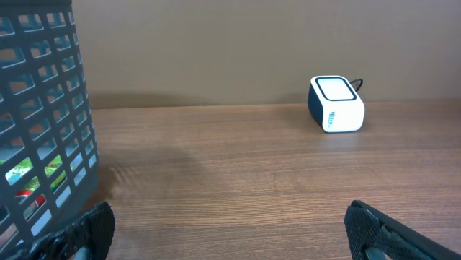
Side offset from my fingertips to the basket at x=48, y=147 (centimetres)? Round it.
=> left: 19
What's the approach distance from the fingertips to the basket at x=48, y=147 (centimetres)? Round it. Number only.
=> 14
